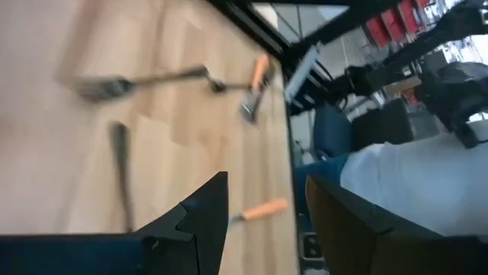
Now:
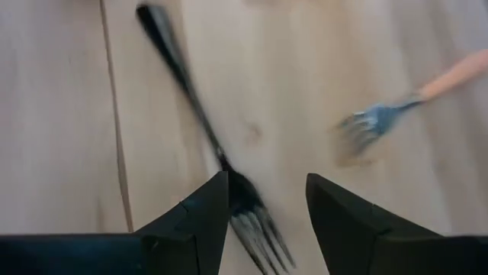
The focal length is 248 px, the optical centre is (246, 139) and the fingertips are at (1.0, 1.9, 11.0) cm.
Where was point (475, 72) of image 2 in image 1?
[274, 210]
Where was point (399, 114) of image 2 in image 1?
[233, 223]
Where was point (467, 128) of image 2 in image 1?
[265, 242]
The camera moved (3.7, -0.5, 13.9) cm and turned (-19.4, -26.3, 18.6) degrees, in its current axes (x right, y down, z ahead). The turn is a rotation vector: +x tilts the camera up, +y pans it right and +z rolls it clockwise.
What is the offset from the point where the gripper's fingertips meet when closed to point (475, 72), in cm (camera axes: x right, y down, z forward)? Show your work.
Same point in image 1: (274, 210)
Lens distortion: small
With the camera's turn undone = (274, 210) rotated by (19.4, 26.3, -18.6) degrees = (413, 94)
Shift in x = 413 − 475 = -62 px
Pixels from centre = 413 − 246 = 167 px
Depth = (focal length × move right − pixels from centre × move ahead) / shift = (248 × 3.7 − 167 × 13.9) / (-62) = (917.6 − 2321.3) / (-62) = -1403.7 / (-62) = 22.6 cm
Right of the camera ≈ 21.2 cm
Down from the camera ≈ -6.2 cm
Offset = (right, down, depth) − fingertips = (21.2, -6.2, 22.6) − (1.0, 1.9, 11.0) = (20.2, -8.1, 11.6) cm
Between the fingers? no
